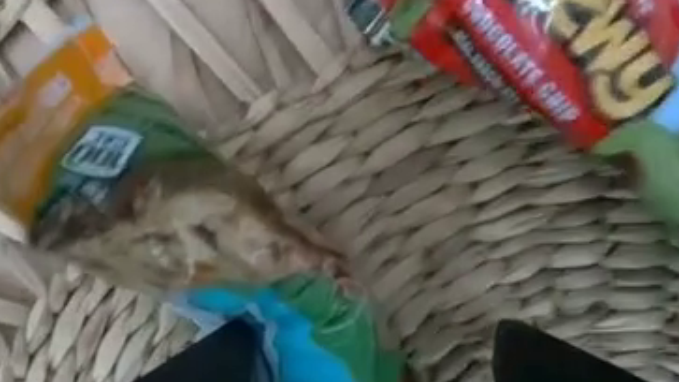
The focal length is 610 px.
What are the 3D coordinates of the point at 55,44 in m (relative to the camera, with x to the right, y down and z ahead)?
(-0.046, -0.023, 0.096)

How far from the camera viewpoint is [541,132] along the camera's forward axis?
11.0 cm

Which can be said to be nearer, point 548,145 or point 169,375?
point 169,375

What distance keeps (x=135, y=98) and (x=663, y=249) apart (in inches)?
3.80

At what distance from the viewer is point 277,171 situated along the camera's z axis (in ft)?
0.34

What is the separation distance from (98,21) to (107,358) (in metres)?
0.06

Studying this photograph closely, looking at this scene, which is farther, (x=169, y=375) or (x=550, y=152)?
(x=550, y=152)

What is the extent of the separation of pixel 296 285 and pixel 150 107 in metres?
0.04

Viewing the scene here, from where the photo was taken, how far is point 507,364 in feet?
0.31

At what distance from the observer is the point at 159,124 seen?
0.303ft

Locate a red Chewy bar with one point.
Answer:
(545,12)

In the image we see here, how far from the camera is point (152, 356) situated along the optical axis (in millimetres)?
103

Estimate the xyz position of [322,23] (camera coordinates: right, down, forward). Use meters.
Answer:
(-0.003, -0.027, 0.102)

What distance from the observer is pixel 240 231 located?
0.287ft

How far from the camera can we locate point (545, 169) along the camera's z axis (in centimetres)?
11.0

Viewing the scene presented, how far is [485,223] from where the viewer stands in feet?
0.36

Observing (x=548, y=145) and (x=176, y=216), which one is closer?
(x=176, y=216)
